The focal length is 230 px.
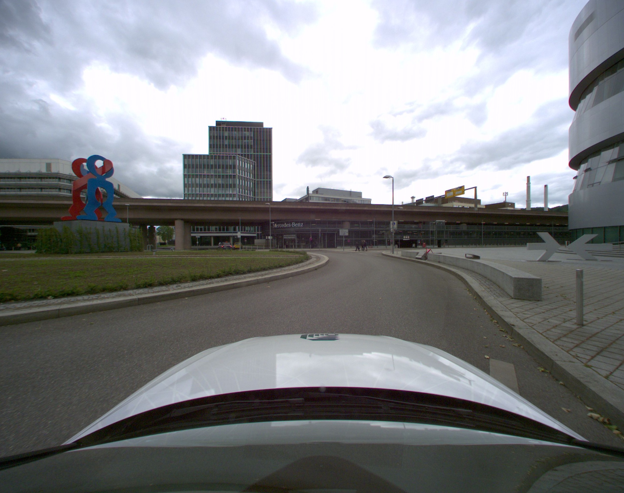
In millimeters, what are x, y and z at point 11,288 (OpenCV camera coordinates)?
(-8096, 1142, 6197)

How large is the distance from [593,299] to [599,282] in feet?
10.3

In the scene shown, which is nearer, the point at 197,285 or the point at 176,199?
the point at 197,285

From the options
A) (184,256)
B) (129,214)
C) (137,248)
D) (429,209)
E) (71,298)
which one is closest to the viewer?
(71,298)

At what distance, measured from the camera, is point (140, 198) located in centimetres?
5315

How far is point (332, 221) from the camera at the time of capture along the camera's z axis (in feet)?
223

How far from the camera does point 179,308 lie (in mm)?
5299

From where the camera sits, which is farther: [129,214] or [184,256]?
[129,214]

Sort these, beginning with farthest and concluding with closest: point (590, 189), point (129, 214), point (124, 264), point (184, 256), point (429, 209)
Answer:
point (429, 209) → point (129, 214) → point (590, 189) → point (184, 256) → point (124, 264)

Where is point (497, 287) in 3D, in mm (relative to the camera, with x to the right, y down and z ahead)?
(5377, 1238, 6942)

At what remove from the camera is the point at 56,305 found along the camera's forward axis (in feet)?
17.0

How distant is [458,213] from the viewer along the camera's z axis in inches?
2876

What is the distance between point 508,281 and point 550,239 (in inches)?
498

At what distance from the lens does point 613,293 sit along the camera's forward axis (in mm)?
6002

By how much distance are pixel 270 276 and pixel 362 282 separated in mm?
3472

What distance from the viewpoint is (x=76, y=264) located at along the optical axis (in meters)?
9.82

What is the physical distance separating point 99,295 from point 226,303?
338 centimetres

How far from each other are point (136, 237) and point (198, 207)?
40.6 metres

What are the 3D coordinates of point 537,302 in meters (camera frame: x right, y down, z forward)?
(4.97, 1.26, 5.25)

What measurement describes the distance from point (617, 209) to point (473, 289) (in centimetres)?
5893

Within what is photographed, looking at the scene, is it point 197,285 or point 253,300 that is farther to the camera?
point 197,285

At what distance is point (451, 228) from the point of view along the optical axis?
67283 millimetres

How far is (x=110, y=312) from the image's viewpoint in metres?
5.03
